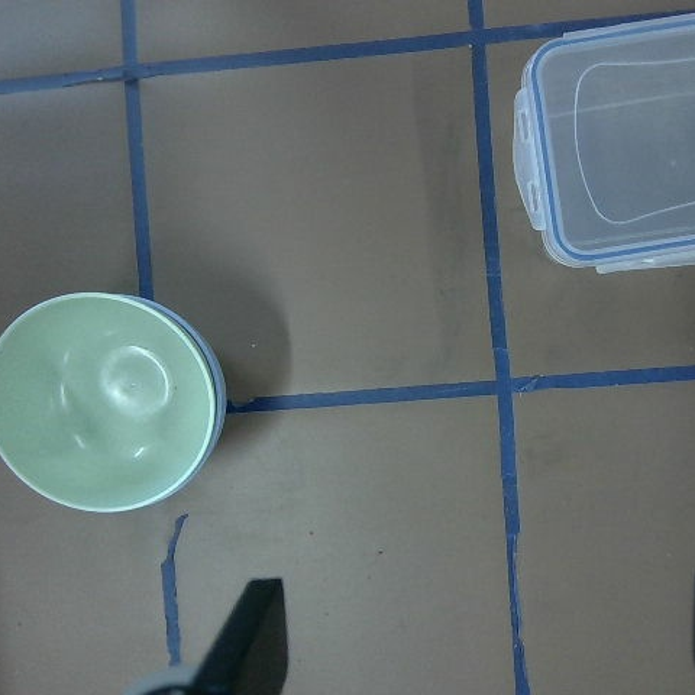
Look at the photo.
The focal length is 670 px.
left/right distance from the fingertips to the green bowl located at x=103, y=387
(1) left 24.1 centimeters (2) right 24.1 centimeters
(1) left 24.1 centimeters
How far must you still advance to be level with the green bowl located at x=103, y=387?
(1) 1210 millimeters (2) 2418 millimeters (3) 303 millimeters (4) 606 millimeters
(3) 303 millimeters
